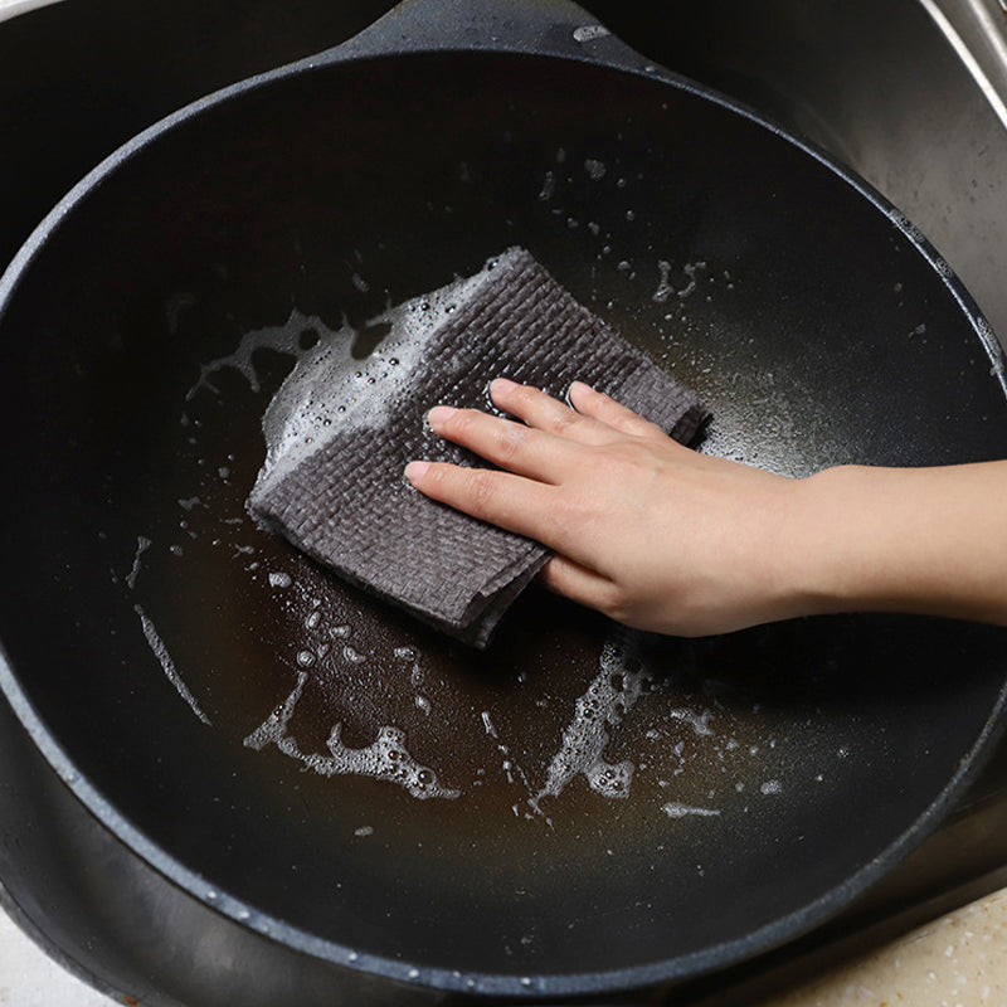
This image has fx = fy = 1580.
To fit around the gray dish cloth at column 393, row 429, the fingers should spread 0.15 m.
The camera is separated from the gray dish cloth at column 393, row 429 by 0.63 m.
